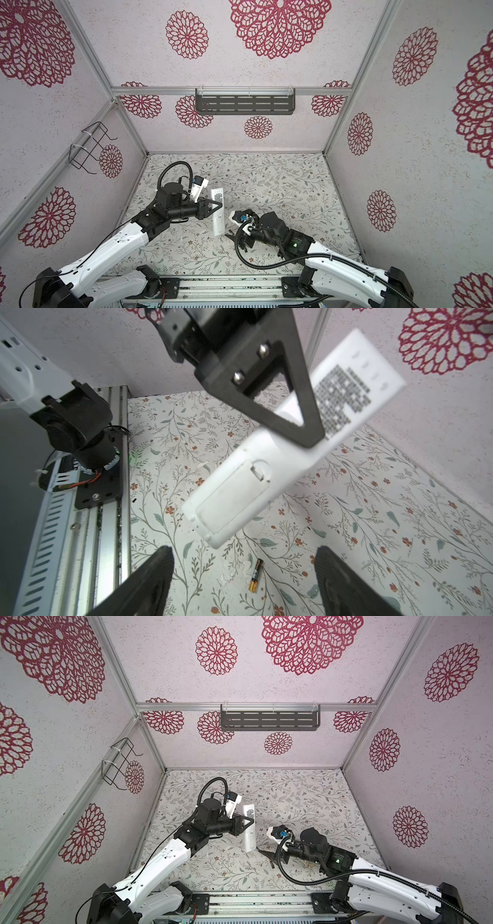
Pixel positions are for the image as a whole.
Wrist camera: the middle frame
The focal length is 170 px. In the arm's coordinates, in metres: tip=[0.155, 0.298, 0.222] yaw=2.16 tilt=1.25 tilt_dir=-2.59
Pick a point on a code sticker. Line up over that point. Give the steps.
Code sticker: pixel (341, 401)
Where the gripper would land: (230, 607)
Offset right in the picture ~ 0.061 m
Offset up in the picture ~ 0.073 m
Picture right, in the arm's axes = (cos(yaw), sin(yaw)) = (cos(2.16), sin(2.16)) = (-0.556, 0.831)
Picture up, in the arm's axes = (-sin(yaw), cos(yaw)) = (-0.831, -0.556)
Move = offset right * picture right + offset up * picture up = 0.061 * (-0.556, 0.831) + 0.073 * (-0.831, -0.556) = (-0.095, 0.010) m
Goal = tip + move = (0.155, 0.298) + (-0.095, 0.010) = (0.060, 0.308) m
Distance to move = sqrt((-0.095)**2 + 0.010**2) = 0.096 m
Lined up to begin with (within 0.02 m)? 0.096 >= 0.02, so no
